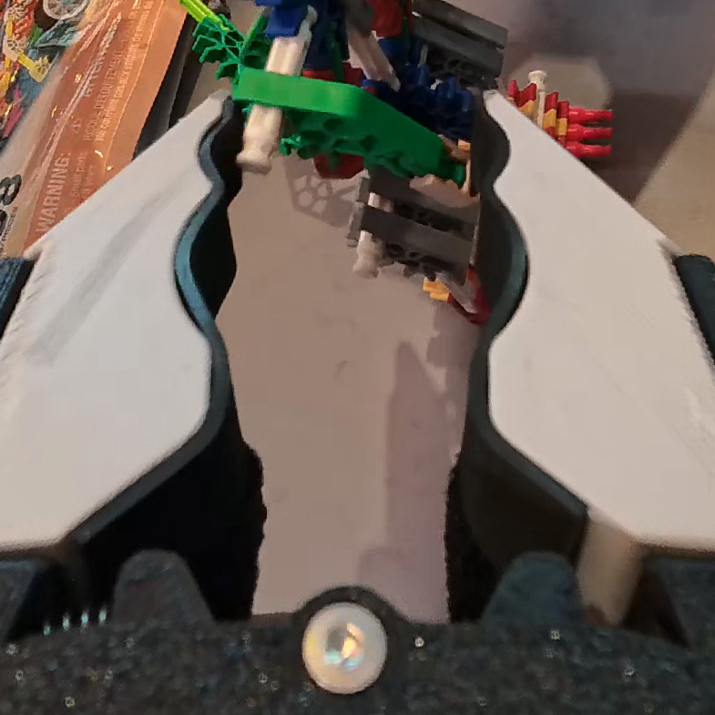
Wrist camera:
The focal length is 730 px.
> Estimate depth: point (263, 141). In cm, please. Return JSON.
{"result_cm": 11.8}
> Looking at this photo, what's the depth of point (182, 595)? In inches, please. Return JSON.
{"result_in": 2.5}
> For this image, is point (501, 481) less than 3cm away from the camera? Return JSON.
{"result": false}
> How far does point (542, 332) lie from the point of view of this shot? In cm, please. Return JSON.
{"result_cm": 8.3}
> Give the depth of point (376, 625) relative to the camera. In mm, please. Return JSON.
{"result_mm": 59}
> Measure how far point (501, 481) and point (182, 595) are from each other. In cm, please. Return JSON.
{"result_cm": 3.0}
